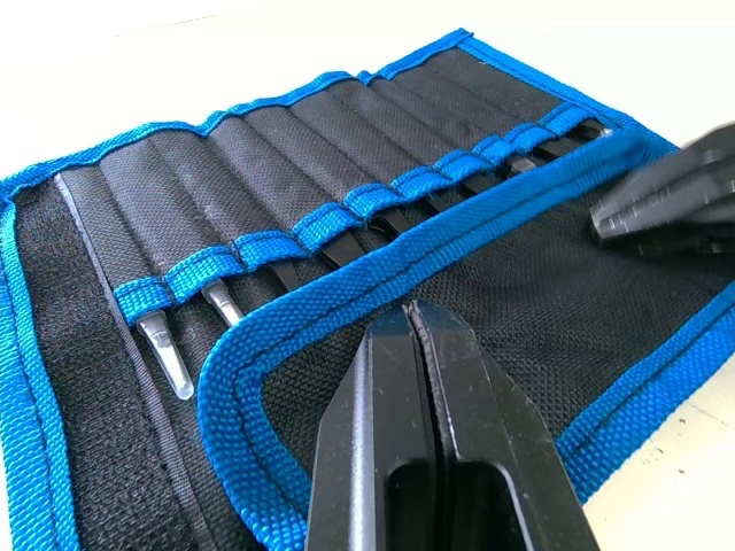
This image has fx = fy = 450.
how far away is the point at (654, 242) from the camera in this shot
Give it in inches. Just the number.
4.8
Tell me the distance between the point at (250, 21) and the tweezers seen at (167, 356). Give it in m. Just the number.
0.223
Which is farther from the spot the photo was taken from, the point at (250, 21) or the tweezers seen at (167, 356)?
point at (250, 21)
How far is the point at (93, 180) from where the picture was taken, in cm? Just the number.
13.2
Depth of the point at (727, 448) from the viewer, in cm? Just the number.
9.3
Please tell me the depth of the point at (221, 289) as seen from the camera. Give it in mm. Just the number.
103
